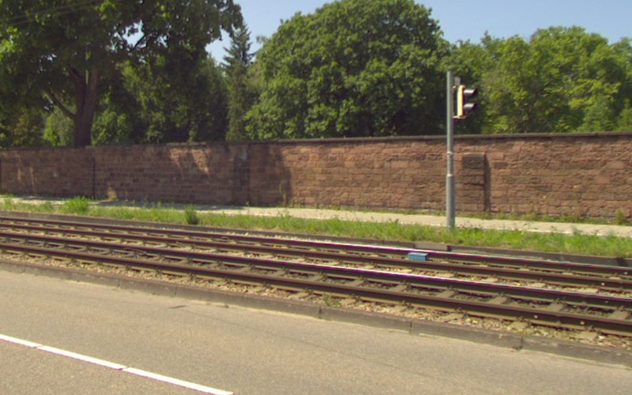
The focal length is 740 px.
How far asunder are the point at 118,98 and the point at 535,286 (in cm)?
2168

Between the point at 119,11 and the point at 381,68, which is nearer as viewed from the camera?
the point at 119,11

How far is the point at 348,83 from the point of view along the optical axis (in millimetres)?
62864

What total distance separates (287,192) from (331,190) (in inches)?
59.3

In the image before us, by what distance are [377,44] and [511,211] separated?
46.2 metres

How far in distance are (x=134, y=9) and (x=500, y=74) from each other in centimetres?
5748

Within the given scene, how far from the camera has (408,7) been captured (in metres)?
68.9

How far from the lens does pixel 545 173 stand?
19.5m

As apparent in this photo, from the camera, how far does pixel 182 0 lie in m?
23.7

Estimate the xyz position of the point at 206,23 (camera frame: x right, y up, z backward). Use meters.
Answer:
(-3.65, 5.69, -24.44)

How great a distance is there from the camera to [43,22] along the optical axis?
22.8m

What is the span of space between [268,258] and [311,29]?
5555cm

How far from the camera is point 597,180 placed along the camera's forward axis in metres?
19.0

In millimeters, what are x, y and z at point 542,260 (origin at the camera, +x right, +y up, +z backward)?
(3723, -995, -13656)

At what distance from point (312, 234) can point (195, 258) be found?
425 centimetres

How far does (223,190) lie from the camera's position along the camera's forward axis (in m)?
24.3

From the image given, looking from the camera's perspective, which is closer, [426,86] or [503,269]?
[503,269]

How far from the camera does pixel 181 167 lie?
82.7 ft

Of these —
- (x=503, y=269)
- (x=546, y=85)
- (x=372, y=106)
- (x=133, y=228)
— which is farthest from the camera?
(x=546, y=85)

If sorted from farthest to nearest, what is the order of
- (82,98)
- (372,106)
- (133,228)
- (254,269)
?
(372,106)
(82,98)
(133,228)
(254,269)

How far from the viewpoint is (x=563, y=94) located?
78.7 m

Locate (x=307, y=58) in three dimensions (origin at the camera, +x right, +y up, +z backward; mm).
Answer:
(-825, 11686, -64655)

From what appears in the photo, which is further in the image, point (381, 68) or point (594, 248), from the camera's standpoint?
point (381, 68)
